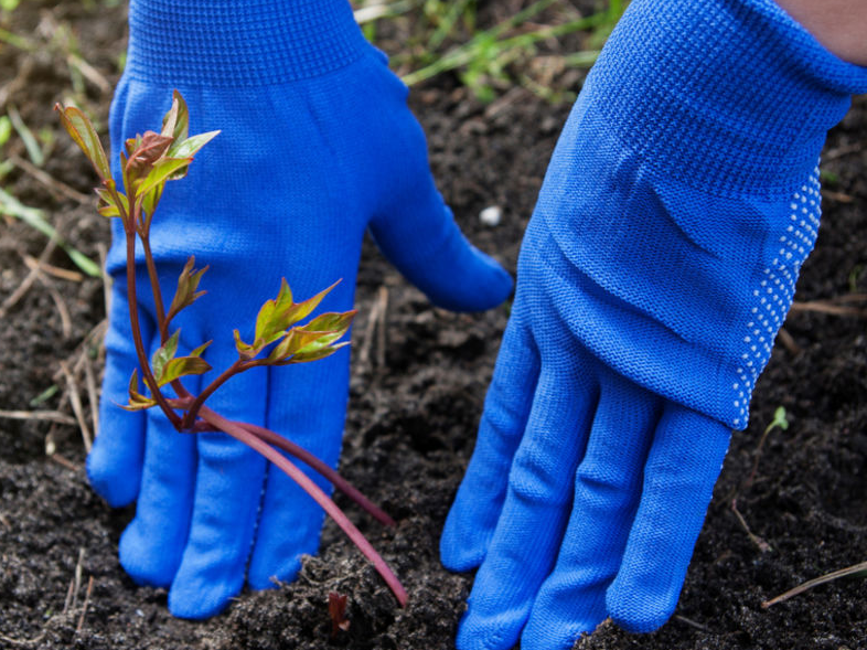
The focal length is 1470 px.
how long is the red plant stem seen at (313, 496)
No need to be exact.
9 centimetres
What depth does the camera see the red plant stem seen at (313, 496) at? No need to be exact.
47 centimetres
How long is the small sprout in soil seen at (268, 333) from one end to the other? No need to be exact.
18 centimetres
